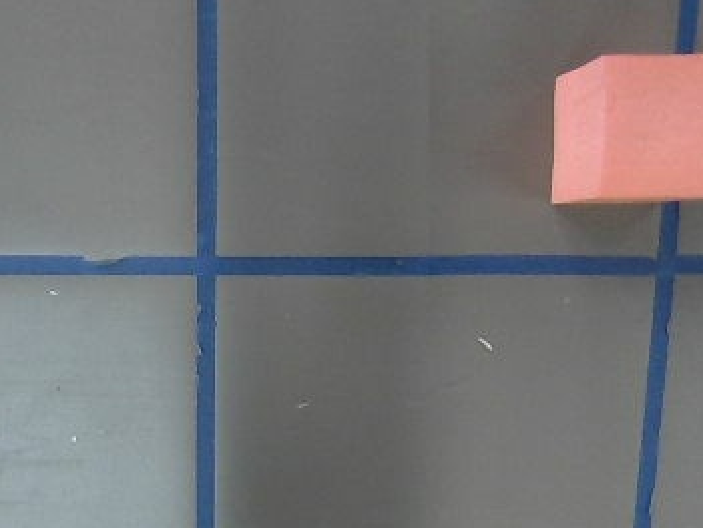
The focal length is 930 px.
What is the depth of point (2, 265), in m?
0.486
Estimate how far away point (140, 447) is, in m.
0.504
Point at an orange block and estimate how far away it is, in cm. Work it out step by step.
Position in the image: (638, 120)
Edge pixels: (641, 54), (644, 199)
Size in pixels = √((644 - 641)² + (199 - 54)²) = 145 px
True size ≈ 6.4 cm
Depth = focal length × true size / size in pixels = 930 × 6.4 / 145 = 41.0 cm
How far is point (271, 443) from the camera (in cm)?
50.5
